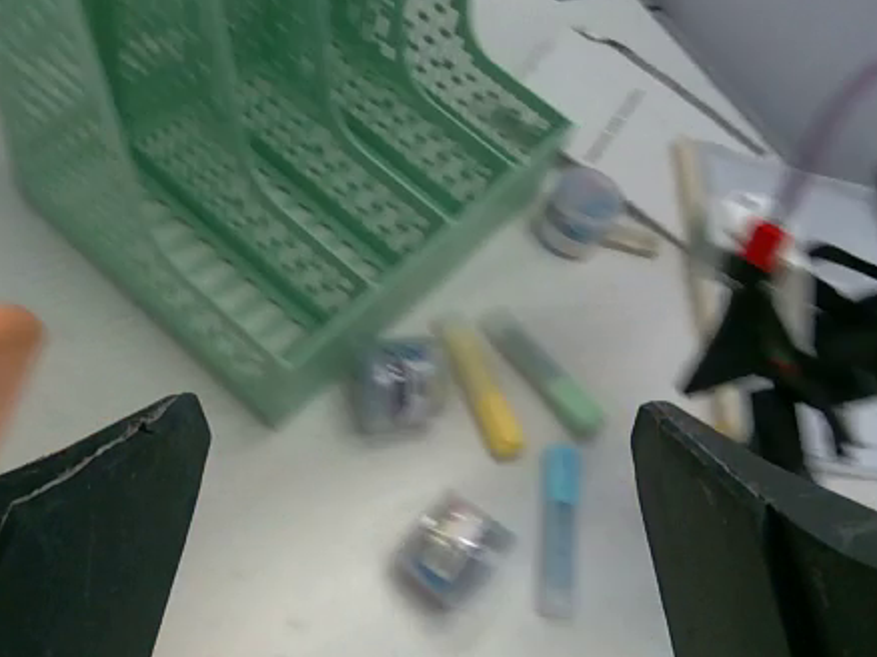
[request] If the gripper moves 50 centimetres in the direction it points, is it still short of the yellow highlighter, or not? True or false?
[reply] false
[request] quick check: the yellow highlighter left or right of the tool tip
[reply] right
